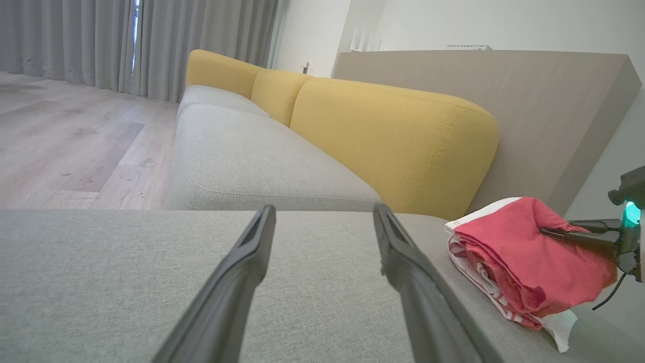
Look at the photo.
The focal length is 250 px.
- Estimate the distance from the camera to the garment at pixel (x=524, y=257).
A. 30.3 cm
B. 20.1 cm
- A. 30.3 cm
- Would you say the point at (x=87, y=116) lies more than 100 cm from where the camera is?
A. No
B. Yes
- B. Yes
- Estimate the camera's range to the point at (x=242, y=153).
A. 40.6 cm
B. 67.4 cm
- B. 67.4 cm
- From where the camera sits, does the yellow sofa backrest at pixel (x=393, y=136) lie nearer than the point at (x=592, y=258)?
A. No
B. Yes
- A. No
